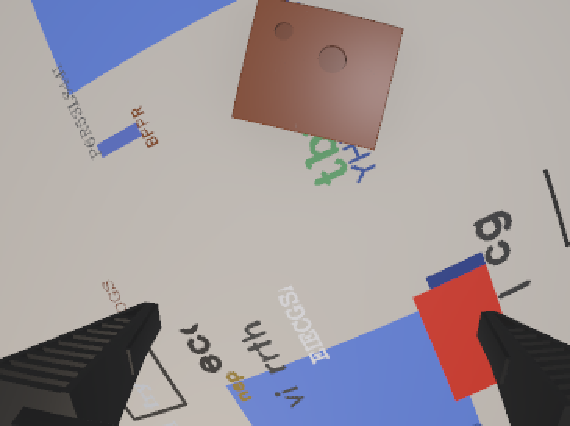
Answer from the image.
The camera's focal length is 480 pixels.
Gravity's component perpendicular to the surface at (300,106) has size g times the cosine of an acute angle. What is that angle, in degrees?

0

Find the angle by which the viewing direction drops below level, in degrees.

75

